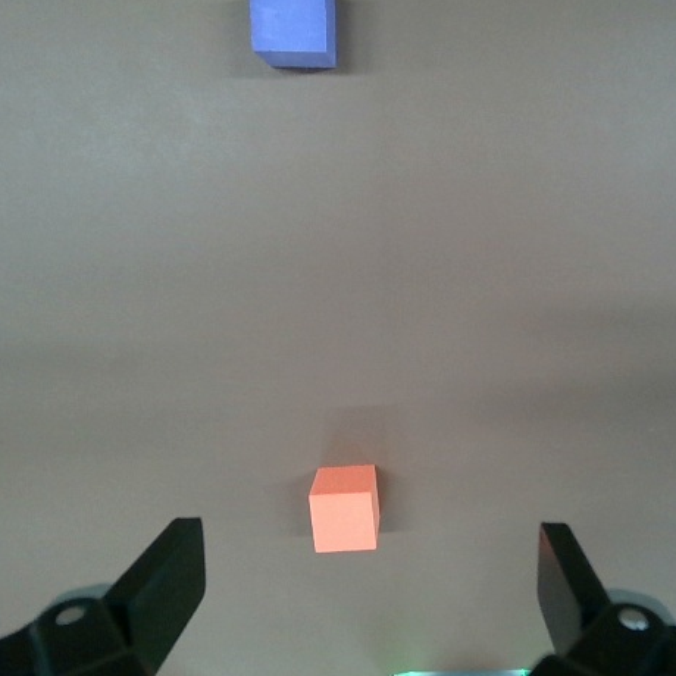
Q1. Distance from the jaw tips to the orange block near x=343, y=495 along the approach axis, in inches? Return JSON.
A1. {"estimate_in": 14.4}

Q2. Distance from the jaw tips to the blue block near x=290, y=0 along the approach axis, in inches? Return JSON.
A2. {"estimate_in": 12.0}

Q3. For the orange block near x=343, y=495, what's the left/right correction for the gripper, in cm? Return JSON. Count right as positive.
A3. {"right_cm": -5.3}

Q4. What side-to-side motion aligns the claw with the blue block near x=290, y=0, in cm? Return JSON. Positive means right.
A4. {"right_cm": -8.2}

